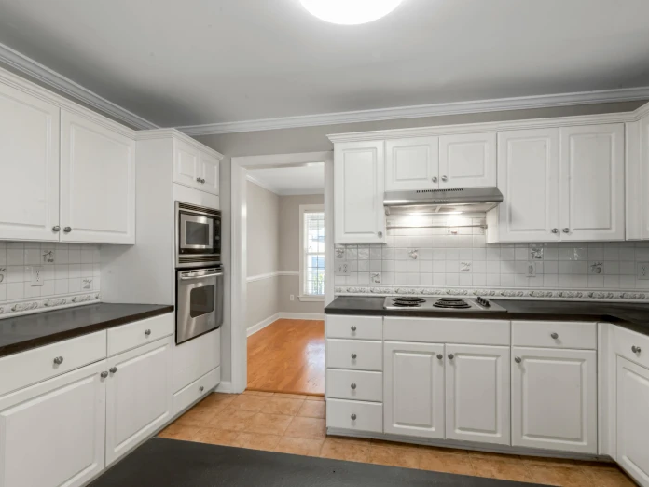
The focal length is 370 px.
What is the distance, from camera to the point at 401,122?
10.1 ft

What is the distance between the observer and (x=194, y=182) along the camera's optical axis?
292 cm

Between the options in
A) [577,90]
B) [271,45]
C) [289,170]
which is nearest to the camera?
[271,45]

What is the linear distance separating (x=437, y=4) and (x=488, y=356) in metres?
2.01

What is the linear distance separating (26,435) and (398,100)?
9.90 feet

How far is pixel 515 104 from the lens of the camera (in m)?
2.85

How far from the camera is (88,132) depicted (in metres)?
2.27

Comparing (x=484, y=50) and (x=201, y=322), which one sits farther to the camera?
(x=201, y=322)

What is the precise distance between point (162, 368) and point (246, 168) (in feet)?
6.10

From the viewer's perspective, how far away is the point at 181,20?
6.17ft

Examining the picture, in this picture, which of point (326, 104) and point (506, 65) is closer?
point (506, 65)

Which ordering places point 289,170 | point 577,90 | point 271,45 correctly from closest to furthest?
point 271,45 < point 577,90 < point 289,170

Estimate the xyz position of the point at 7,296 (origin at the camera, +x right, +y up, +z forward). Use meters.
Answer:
(-1.83, -0.30, 2.09)

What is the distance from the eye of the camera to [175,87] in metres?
2.63

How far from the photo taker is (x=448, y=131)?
266 cm

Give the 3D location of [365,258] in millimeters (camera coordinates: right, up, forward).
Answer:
(351, -130, 3111)

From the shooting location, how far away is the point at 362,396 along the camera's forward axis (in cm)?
247

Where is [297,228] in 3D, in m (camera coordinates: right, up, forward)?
(-0.49, 0.28, 6.73)

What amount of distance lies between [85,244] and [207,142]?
1416 mm

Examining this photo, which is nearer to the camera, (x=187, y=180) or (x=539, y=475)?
(x=539, y=475)

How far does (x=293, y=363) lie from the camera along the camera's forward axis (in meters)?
4.11

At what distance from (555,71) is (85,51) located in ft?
9.63

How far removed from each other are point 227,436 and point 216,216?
173 centimetres
